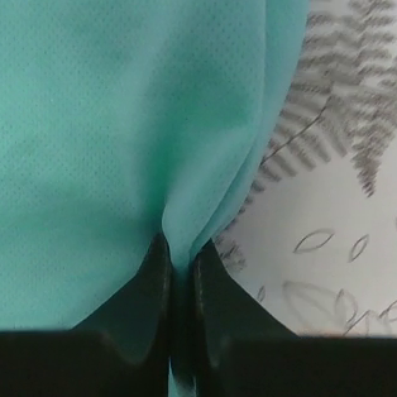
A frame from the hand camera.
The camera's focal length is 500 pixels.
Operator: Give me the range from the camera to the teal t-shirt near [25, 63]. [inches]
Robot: 5.4 inches
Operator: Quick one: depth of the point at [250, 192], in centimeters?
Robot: 14.8 centimeters
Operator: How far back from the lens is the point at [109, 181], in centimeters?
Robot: 14.4 centimeters
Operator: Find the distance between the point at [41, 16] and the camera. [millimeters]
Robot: 132 millimeters
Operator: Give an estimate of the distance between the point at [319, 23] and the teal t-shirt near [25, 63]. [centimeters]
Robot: 8.1 centimeters
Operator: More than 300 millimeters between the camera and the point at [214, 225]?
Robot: no
